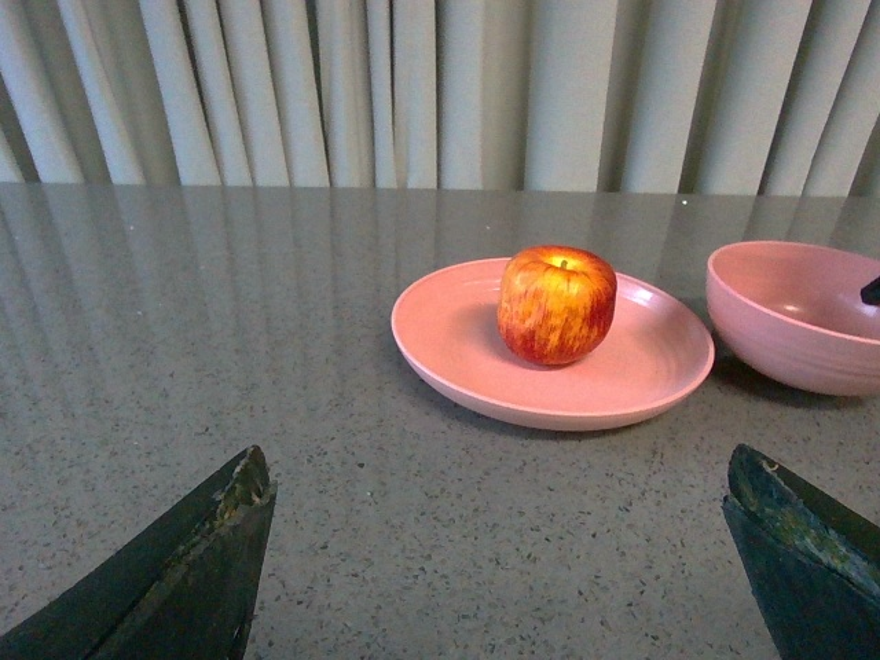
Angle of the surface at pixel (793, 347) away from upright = 17°
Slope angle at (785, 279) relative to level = 69°
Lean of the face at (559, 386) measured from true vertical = 88°
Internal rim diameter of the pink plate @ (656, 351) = 18 cm
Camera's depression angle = 28°
